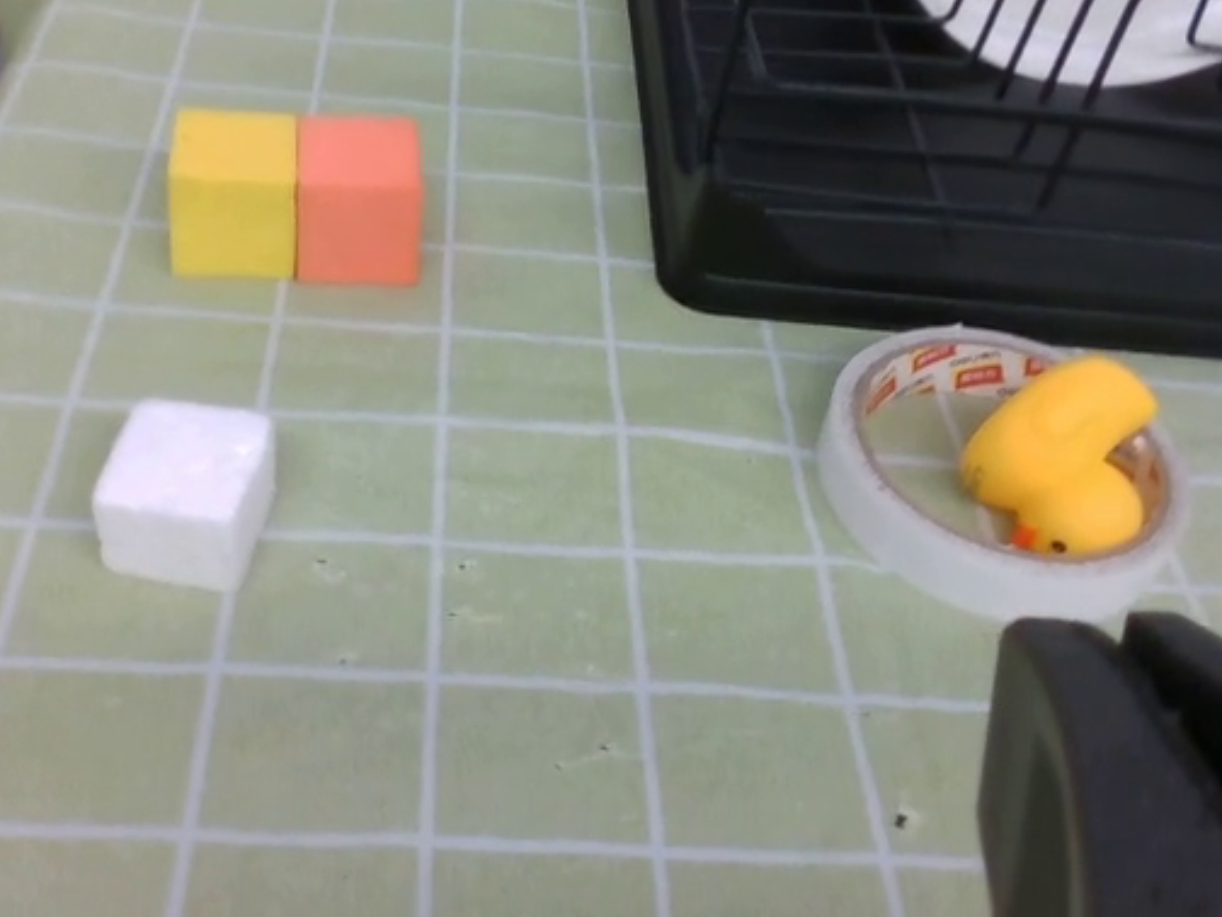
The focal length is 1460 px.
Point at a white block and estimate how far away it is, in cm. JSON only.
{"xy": [185, 488], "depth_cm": 35.0}
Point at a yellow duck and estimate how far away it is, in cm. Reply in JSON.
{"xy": [1055, 459], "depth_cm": 38.1}
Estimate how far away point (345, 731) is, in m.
0.33
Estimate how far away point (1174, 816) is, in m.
0.08
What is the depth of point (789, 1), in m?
0.57
